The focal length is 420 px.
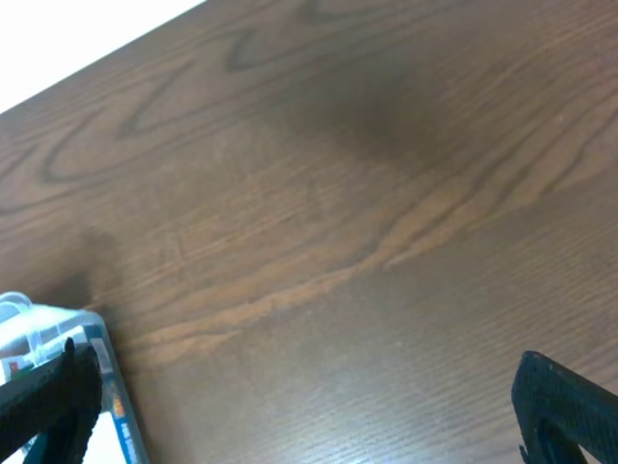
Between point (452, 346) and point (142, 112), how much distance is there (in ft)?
1.263

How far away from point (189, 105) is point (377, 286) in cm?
26.9

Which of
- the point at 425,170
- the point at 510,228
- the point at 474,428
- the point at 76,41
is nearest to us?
the point at 474,428

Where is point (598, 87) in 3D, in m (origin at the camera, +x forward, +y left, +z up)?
(0.354, -0.247, 0.124)

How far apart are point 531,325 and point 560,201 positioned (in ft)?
0.343

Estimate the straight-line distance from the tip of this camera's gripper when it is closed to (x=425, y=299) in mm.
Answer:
274

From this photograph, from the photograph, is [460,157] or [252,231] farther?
[252,231]

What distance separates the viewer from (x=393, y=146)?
1.253ft

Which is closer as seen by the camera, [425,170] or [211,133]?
[425,170]

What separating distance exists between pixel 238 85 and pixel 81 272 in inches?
9.85

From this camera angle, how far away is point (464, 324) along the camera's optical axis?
34.0 centimetres

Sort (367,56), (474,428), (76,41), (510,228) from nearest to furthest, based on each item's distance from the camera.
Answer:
(474,428)
(510,228)
(367,56)
(76,41)

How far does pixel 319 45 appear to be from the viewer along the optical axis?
418mm

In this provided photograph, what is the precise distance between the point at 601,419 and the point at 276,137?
37.1 centimetres

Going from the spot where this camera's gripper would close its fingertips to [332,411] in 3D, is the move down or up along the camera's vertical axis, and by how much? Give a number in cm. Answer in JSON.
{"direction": "down", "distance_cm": 11.5}

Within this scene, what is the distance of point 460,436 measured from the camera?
0.324m

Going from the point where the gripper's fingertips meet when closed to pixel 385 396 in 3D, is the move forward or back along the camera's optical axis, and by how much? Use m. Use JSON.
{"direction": "forward", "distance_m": 0.246}

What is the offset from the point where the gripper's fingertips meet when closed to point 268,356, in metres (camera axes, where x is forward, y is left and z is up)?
(0.273, 0.035, -0.075)

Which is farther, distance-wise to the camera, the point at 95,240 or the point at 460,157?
the point at 95,240

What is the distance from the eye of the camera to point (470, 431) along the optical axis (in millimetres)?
323

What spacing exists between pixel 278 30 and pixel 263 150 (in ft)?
0.435

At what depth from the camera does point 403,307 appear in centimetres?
35.2

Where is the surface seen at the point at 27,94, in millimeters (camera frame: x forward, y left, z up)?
(482, 329, 161)

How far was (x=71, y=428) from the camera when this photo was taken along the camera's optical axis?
8.3cm

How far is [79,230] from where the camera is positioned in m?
0.435

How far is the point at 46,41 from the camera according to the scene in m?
0.430

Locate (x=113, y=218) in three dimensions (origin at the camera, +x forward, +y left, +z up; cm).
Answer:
(42.8, 20.1, 1.4)
